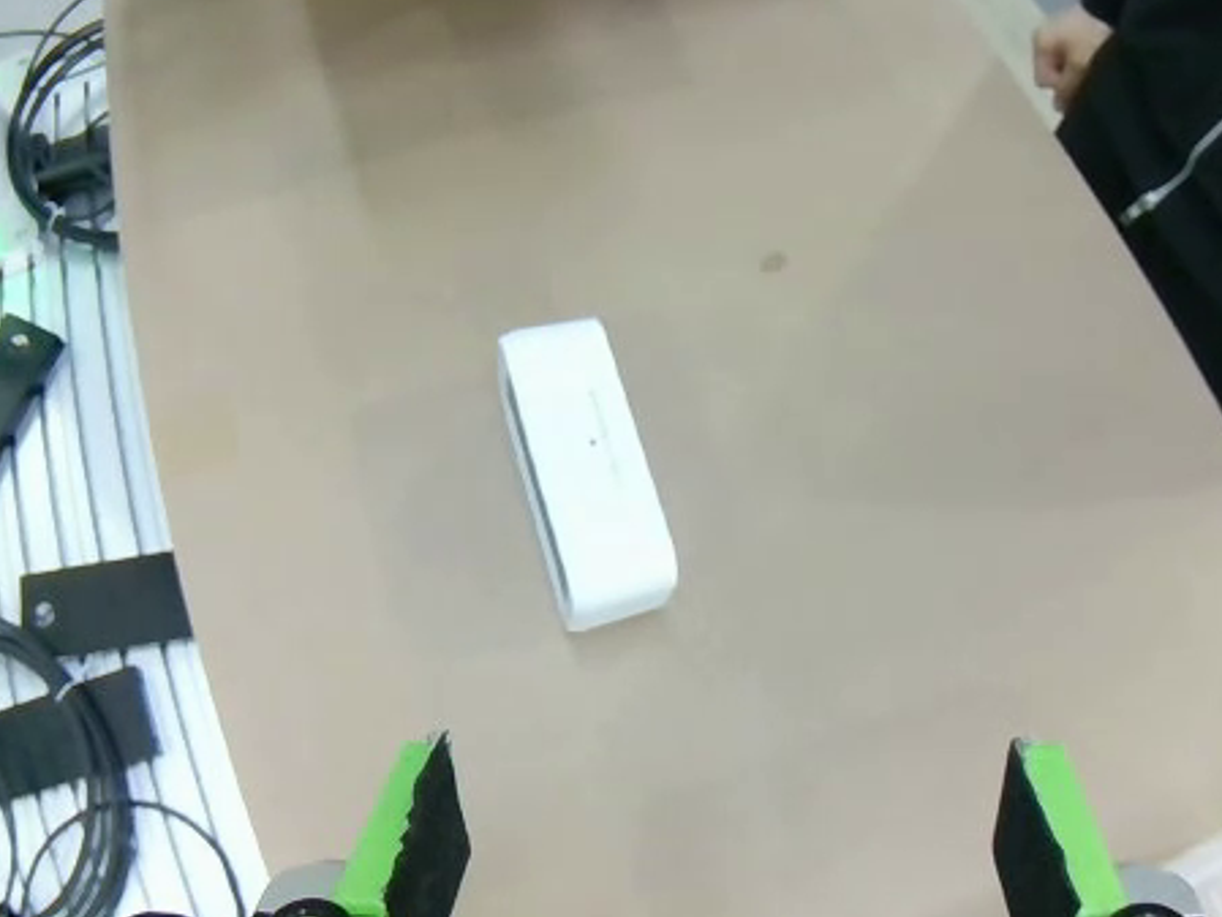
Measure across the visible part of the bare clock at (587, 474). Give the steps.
Actual size: about 13.7 cm
Edge pixels: (546, 324), (627, 618)
Size in pixels = sqrt((627 - 546)^2 + (618 - 324)^2) = 305 px
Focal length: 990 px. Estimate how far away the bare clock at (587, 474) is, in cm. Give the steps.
Depth = focal length * actual size / size in pixels = 990 * 13.7 / 305 = 44.5 cm
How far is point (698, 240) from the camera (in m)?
0.552
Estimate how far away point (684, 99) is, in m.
0.590
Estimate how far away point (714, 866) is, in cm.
43.4
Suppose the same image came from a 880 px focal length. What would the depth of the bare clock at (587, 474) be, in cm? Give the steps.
Depth = focal length * actual size / size in pixels = 880 * 13.7 / 305 = 39.5 cm
